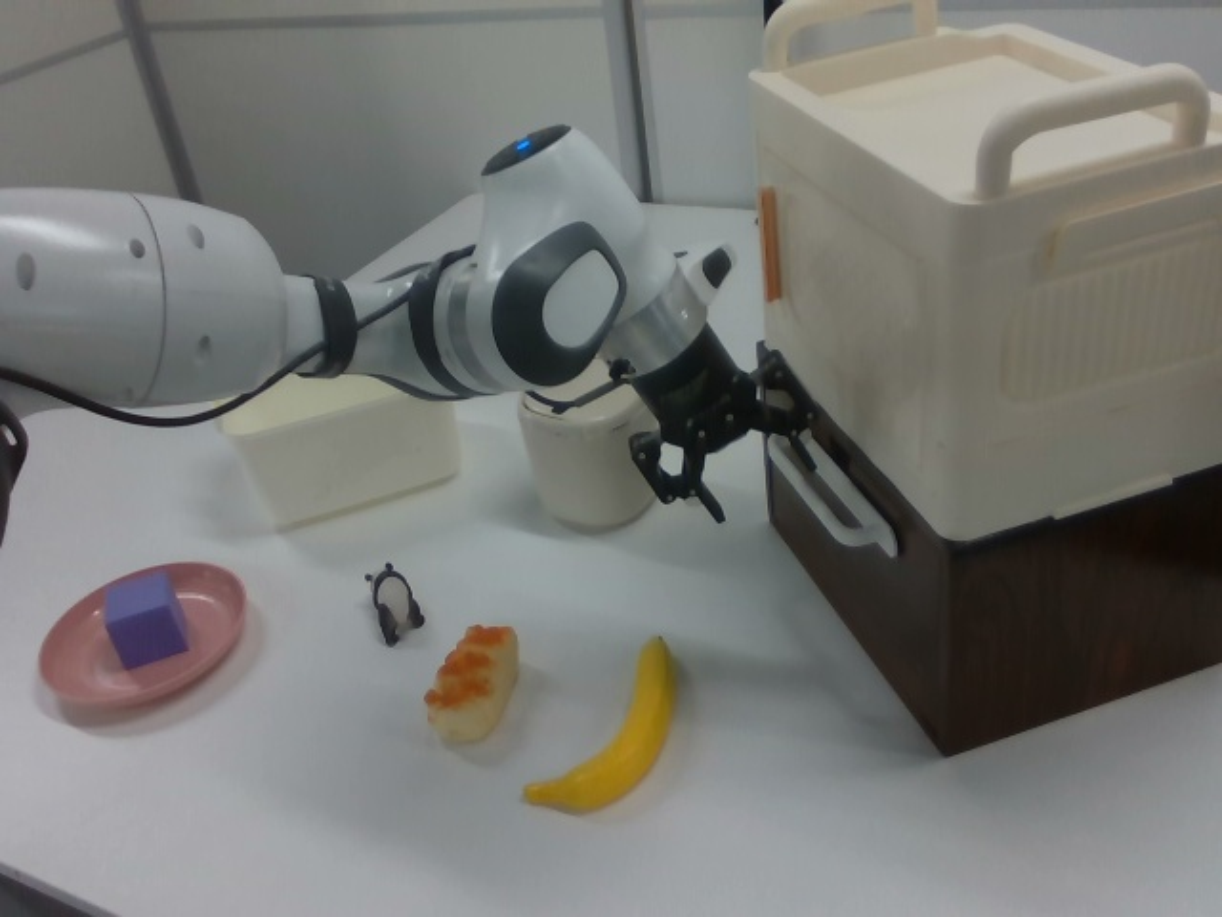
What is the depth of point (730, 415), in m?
0.887
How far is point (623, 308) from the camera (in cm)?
80.1
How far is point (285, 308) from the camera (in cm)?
61.6
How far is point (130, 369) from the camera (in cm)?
55.9
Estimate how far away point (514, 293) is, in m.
0.718
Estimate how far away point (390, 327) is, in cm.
78.9
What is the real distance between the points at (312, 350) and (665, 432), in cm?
28.7
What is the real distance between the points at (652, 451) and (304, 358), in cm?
29.4
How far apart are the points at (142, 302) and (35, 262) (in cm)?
4.8
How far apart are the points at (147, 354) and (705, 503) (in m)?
0.492
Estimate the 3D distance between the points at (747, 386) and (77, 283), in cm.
49.9
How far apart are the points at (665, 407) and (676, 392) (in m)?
0.018
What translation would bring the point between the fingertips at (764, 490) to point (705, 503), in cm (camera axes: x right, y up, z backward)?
-5.0, -1.0, 1.3
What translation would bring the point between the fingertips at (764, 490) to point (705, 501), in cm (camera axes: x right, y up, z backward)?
-5.0, -0.9, 1.4
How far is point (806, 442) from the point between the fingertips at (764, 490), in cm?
5.7
